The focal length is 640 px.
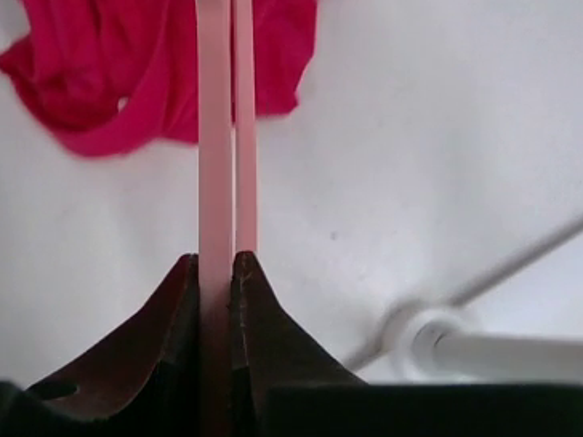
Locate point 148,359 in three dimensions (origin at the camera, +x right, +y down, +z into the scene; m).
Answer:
(-0.019, 0.019, 0.085)

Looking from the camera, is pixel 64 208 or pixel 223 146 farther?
pixel 64 208

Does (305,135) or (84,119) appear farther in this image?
(305,135)

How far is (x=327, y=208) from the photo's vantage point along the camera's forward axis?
415mm

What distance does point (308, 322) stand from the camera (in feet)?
1.327

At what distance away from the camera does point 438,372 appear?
1.230 feet

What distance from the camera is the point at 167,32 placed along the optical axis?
342 mm

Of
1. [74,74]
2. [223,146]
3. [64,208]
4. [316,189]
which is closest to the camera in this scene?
[223,146]

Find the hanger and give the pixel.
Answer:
(217, 116)

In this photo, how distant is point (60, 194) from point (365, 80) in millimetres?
215

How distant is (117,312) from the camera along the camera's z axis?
385mm

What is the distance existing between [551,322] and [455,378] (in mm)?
104

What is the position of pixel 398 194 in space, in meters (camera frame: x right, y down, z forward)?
(0.070, -0.016, 0.425)

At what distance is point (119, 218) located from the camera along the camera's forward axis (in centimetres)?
39.2

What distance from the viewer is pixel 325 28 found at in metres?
0.431

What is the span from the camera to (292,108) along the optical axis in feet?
1.345

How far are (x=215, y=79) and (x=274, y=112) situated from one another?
27.3cm
